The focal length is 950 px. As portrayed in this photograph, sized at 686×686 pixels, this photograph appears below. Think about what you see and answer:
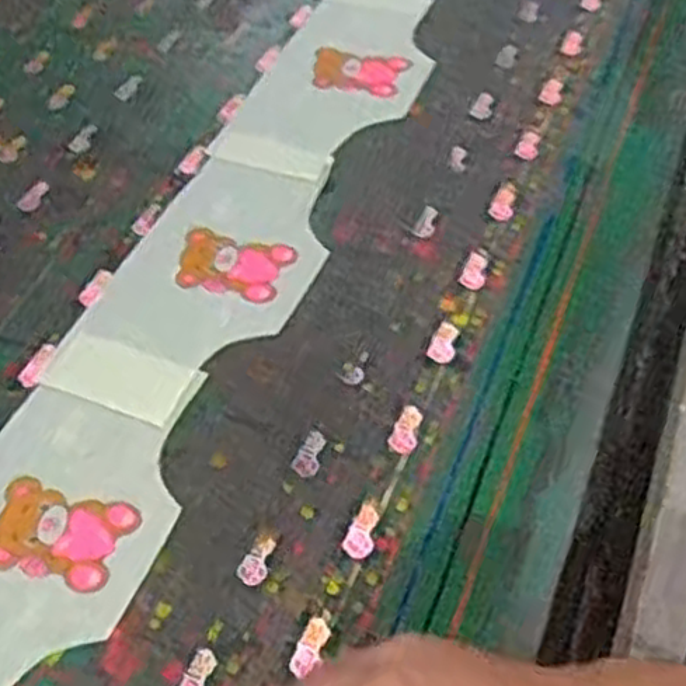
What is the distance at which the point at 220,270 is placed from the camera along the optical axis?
708mm

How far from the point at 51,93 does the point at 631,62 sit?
1.717ft

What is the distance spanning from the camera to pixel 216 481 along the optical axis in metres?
0.59

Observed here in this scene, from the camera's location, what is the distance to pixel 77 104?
33.27 inches

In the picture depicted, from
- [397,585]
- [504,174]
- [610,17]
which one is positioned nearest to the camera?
[397,585]

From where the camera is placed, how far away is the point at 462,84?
2.813 feet

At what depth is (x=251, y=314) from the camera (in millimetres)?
676

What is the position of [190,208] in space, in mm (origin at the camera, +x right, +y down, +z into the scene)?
(-120, -106, 750)

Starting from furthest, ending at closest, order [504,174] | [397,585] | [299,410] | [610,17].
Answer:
[610,17] → [504,174] → [299,410] → [397,585]

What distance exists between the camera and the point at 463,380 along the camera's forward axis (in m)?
0.64

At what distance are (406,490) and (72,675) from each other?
21.6 centimetres

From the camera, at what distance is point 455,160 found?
0.77m

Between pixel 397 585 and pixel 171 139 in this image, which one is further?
pixel 171 139

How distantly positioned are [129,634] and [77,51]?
587 millimetres

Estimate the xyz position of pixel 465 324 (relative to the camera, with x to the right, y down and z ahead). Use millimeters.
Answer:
(85, -13, 666)

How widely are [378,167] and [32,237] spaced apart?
0.907 ft

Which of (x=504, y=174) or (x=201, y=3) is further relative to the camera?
(x=201, y=3)

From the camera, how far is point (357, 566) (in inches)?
21.58

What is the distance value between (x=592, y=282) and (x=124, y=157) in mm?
393

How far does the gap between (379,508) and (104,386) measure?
206 mm

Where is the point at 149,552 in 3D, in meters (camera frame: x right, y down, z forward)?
(-0.114, 0.123, 0.557)

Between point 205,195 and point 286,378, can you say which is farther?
point 205,195

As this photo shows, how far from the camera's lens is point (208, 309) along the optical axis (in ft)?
2.25
